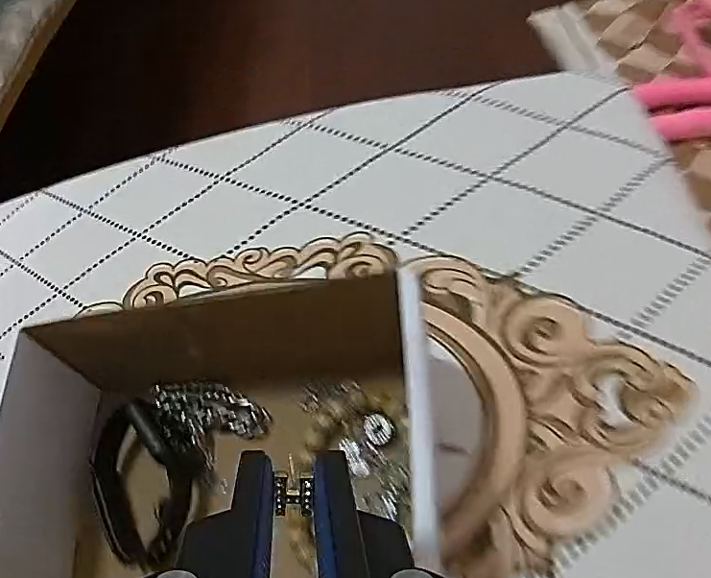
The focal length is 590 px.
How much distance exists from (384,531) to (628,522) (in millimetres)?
166

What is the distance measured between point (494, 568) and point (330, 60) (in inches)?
44.35

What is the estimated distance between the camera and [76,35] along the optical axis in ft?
5.159

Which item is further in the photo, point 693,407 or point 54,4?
point 54,4

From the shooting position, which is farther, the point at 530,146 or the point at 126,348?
the point at 530,146

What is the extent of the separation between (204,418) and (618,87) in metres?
0.313

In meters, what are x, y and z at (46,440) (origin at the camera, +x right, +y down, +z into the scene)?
(-0.142, 0.069, 0.241)

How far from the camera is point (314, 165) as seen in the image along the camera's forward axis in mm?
351

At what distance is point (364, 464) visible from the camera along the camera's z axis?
24.3 centimetres

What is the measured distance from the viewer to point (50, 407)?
24.8 centimetres

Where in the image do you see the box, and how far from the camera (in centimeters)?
[28,434], 22.9 centimeters

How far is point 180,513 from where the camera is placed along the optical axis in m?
0.236

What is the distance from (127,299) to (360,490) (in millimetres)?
180

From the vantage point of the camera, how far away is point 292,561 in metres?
0.227

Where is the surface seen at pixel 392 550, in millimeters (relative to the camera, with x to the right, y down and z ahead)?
(6, 40, 85)

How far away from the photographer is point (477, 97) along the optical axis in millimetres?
353

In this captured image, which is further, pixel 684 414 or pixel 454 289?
pixel 454 289

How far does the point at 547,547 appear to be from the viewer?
21.0cm
